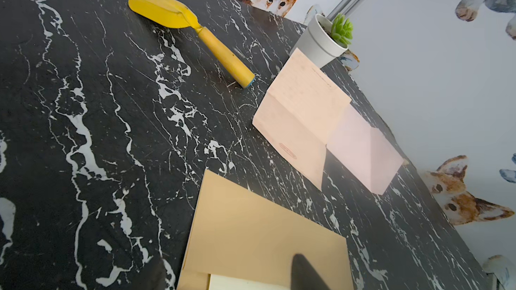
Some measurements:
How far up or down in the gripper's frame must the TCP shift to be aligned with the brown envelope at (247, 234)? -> Move 10.7 centimetres down.
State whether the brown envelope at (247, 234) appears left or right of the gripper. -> For the brown envelope at (247, 234), it's right.
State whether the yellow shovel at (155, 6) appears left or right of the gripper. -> For the yellow shovel at (155, 6), it's left.
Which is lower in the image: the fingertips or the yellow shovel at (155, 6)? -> In the image, the fingertips appear lower than the yellow shovel at (155, 6).
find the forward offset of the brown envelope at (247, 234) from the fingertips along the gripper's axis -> About 11.0 centimetres, forward only.
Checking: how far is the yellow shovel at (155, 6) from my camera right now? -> Depth: 31.2 centimetres.
